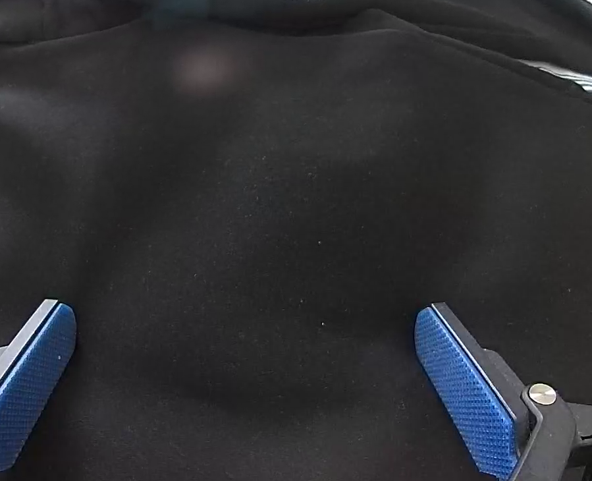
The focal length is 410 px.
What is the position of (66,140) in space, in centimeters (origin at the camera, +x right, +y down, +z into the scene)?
(-8.2, -3.4, 12.5)

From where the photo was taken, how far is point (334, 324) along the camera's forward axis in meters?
0.11

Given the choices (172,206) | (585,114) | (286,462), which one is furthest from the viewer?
(585,114)

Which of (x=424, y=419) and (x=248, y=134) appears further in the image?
(x=248, y=134)

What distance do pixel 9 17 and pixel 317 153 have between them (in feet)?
0.55

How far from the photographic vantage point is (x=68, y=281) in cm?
10.9

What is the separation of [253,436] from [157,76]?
0.13m

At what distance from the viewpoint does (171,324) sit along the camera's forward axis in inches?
4.27

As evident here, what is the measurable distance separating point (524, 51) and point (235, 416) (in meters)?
0.21

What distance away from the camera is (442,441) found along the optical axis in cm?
10.0

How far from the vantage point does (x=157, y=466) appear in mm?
91

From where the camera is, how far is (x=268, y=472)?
0.09 meters

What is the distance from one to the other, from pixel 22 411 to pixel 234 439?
0.05m

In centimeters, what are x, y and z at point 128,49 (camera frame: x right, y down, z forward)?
(-6.9, -7.9, 14.5)

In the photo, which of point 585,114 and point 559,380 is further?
point 585,114

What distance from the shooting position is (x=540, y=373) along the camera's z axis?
0.11 m

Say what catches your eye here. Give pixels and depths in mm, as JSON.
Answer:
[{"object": "black pants", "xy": [248, 164], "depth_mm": 129}]

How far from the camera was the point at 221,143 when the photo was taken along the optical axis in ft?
0.43
